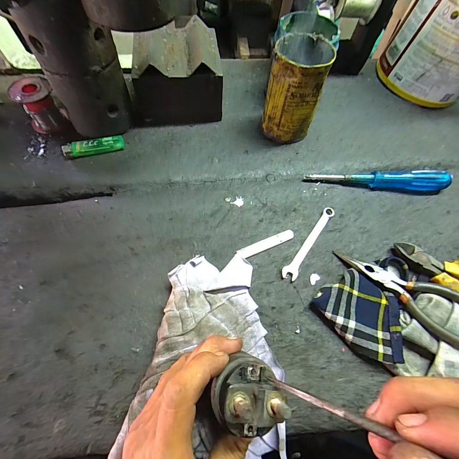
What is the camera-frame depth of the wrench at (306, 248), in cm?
30.4
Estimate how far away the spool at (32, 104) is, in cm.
35.1
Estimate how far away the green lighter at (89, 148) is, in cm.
34.9
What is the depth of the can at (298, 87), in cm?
34.4
